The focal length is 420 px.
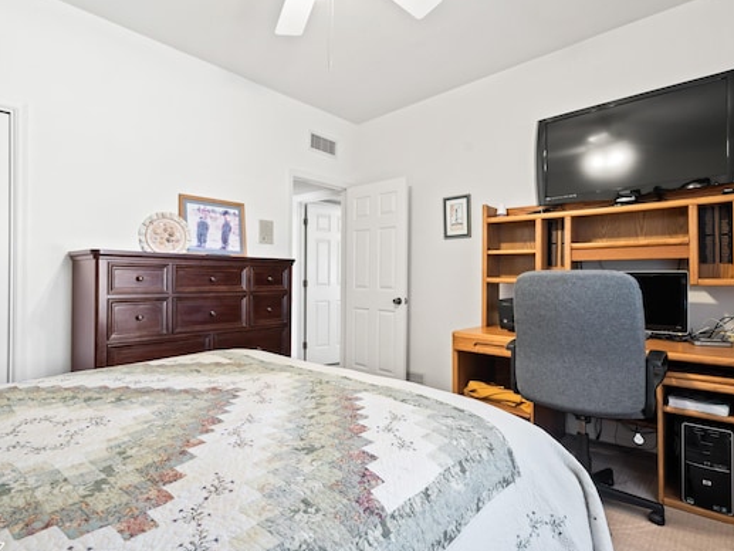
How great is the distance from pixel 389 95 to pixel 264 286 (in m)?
2.11

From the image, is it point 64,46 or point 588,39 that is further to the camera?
point 588,39

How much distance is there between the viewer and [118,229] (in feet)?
8.64

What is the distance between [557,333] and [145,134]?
9.24ft

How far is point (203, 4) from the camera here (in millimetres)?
2453

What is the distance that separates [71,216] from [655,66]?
12.4 ft

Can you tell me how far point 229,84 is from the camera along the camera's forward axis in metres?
3.28

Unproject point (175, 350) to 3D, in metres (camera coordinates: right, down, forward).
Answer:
(-1.18, 0.45, 2.47)

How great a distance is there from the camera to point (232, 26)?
267 cm

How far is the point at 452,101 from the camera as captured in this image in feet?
12.2

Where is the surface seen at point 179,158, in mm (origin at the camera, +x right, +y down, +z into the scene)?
(-1384, -862, 2962)

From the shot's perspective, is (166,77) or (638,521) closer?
(638,521)

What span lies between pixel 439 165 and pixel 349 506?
11.5 ft

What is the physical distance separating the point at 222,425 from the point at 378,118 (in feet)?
12.8

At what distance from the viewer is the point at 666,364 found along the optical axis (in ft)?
6.54

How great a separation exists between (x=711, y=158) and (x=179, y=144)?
3.30 metres

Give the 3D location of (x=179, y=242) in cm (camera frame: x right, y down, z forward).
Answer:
(-135, -24, 288)

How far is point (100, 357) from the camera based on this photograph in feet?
7.09

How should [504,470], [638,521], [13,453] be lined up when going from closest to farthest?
[13,453] → [504,470] → [638,521]

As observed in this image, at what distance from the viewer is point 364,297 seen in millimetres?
4207

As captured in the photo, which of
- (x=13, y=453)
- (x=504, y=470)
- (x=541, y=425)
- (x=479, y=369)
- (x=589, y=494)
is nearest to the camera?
(x=13, y=453)

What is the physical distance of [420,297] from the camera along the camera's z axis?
12.9 ft
